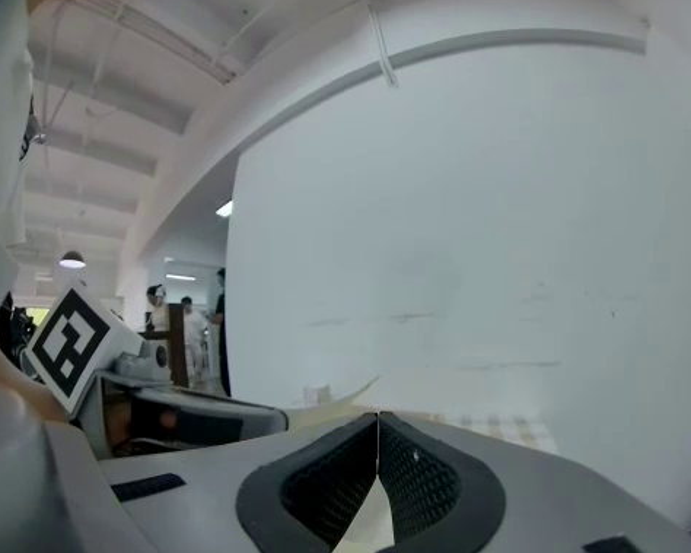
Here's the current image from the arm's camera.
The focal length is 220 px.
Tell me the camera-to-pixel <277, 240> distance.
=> 37.4 inches
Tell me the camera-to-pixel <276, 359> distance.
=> 34.0 inches
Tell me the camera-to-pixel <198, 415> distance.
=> 4.4 inches
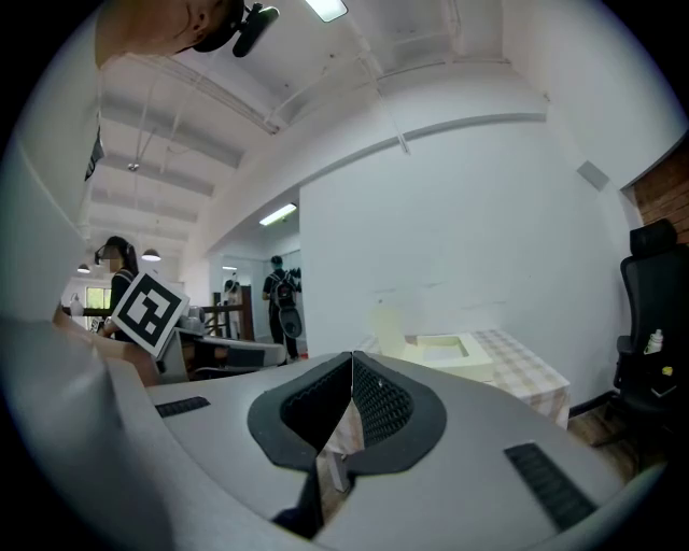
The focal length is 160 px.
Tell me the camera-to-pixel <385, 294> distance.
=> 38.7 inches
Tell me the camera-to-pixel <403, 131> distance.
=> 36.8 inches
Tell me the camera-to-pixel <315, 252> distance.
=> 50.4 inches
